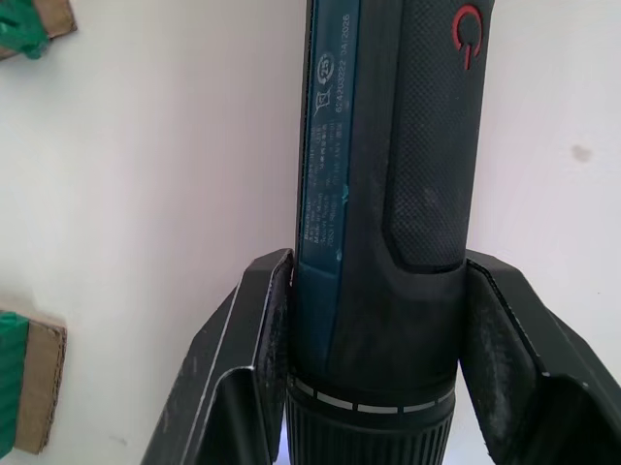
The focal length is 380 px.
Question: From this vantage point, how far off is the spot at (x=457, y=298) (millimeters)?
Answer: Somewhere near 76 millimeters.

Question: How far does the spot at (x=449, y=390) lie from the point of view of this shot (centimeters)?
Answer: It's roughly 8.0 centimeters from the lens.

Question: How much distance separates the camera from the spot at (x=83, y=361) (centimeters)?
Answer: It's 13.6 centimeters away.

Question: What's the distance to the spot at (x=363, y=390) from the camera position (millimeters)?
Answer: I'd estimate 73 millimeters.

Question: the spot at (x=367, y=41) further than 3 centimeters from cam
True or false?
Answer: True

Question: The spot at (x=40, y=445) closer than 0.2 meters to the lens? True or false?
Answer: True

